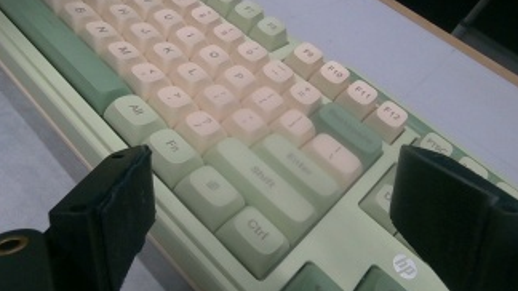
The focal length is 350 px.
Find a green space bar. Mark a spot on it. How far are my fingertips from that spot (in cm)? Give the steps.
Where the fingertips would meet: at (273, 177), depth ≈ 11.2 cm
Green space bar: at (95, 80), depth ≈ 15.0 cm
Forward = object depth − fingertip depth = 15.0 − 11.2 = 3.8 cm
Right of the fingertips ≈ -7.4 cm
Down from the fingertips ≈ -3.9 cm
Total distance = √(forward² + right² + down²) = √(3.8² + (-7.4)² + (-3.9)²) = 9.2 cm
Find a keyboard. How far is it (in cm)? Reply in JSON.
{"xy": [151, 58], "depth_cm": 17.3}
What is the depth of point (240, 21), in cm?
20.8
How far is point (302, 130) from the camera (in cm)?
16.2
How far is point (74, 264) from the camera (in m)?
0.066
